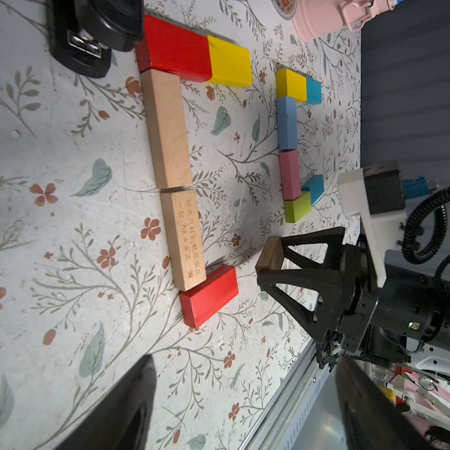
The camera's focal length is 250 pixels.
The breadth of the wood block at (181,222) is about 3 cm.
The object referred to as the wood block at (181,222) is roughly 7 cm long.
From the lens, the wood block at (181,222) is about 20 cm away.
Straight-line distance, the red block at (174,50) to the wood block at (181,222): 12 cm.
